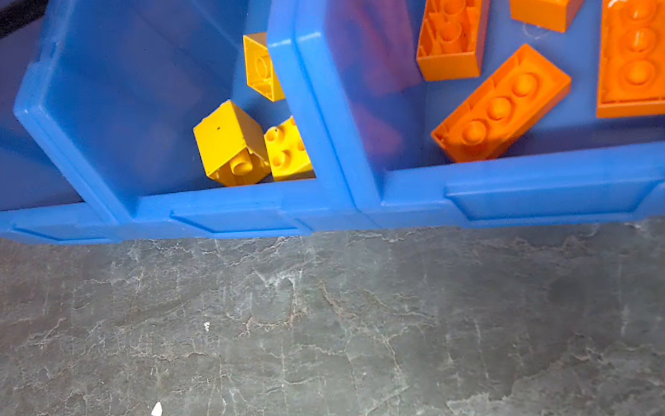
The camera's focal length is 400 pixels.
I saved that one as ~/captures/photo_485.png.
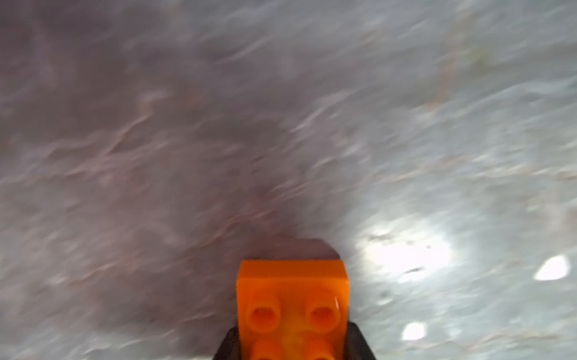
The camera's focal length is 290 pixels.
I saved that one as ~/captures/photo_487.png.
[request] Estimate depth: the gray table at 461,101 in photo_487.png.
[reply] 7.8 centimetres
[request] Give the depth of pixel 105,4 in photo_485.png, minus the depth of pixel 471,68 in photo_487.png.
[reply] 17.1 centimetres
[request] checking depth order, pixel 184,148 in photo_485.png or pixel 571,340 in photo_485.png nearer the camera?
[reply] Pixel 571,340 in photo_485.png
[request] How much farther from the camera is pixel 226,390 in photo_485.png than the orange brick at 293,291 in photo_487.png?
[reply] 16.1 centimetres
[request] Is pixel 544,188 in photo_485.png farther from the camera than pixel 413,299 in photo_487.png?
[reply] Yes
